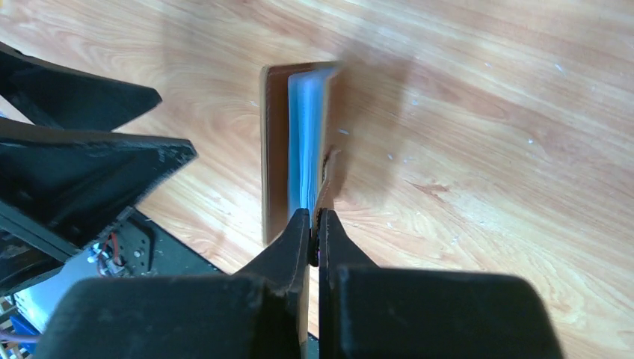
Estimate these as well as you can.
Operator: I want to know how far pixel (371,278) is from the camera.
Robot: 1.3 in
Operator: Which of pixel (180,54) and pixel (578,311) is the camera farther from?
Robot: pixel (180,54)
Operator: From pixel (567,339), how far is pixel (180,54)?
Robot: 14.3 in
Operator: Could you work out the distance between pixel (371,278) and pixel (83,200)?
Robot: 7.0 in
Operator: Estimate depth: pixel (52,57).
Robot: 14.3 in
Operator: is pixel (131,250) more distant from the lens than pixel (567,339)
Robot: yes
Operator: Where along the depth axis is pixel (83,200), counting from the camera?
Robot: 6.4 in
